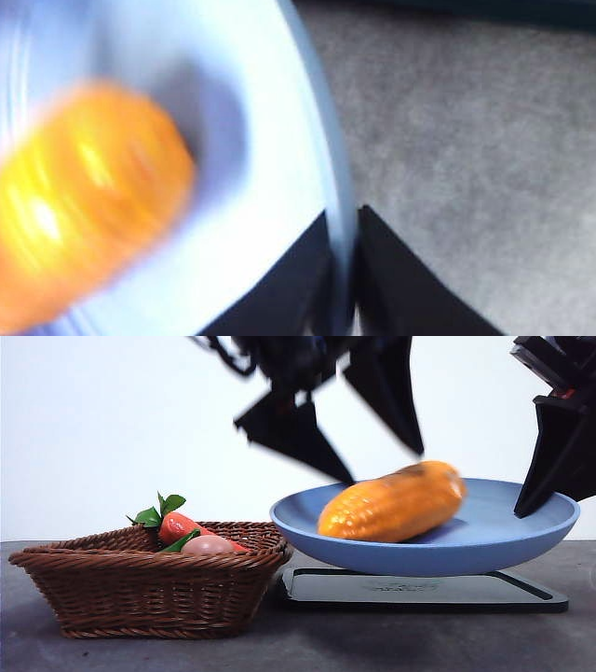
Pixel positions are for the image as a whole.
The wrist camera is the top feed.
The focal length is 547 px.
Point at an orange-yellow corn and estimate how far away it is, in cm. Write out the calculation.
Pixel: (68, 208)
Opposite edges: (3, 158), (119, 273)
Size in the image = sqrt((119 - 3)**2 + (273 - 158)**2) = 163 px
True size ~ 4.5 cm
Distance from the camera = focal length * true size / size in the image = 547 * 4.5 / 163 = 15.1 cm
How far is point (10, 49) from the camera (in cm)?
19.7
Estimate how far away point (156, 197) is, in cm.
14.6
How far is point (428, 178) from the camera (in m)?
0.21
